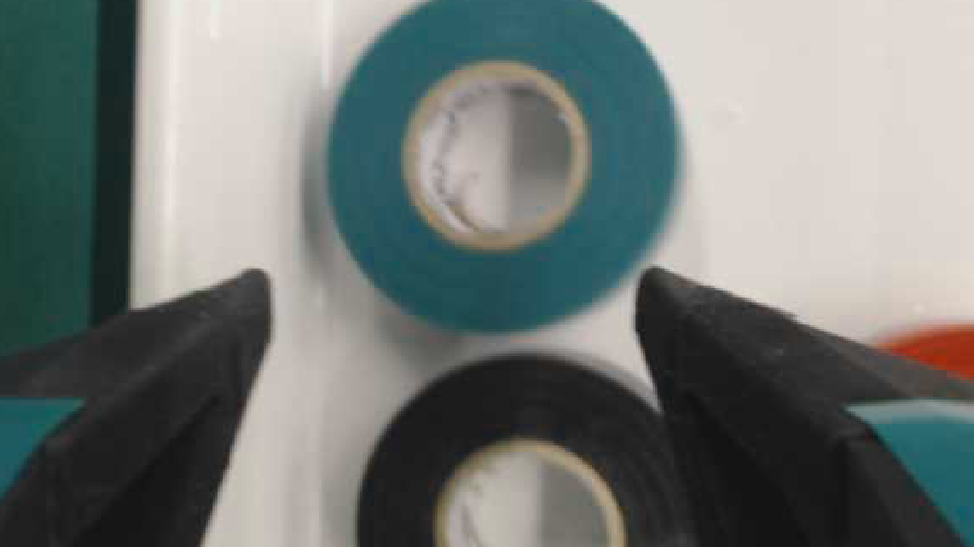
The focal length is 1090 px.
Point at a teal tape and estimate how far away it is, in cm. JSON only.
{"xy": [543, 26], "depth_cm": 20.4}
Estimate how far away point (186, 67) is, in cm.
22.1
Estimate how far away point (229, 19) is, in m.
0.224
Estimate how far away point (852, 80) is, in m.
0.205
